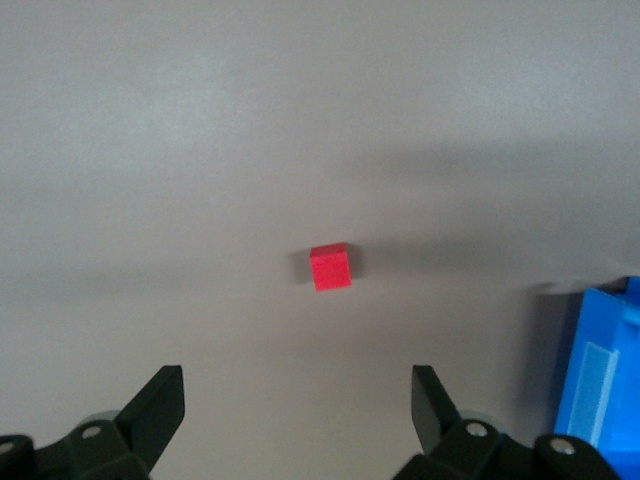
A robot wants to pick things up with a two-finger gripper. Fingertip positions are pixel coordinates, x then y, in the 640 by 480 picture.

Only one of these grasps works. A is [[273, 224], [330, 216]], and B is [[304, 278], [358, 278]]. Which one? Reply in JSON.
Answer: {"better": "B", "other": "misses"}

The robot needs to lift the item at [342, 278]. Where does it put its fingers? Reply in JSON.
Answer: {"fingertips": [[302, 268], [358, 259]]}

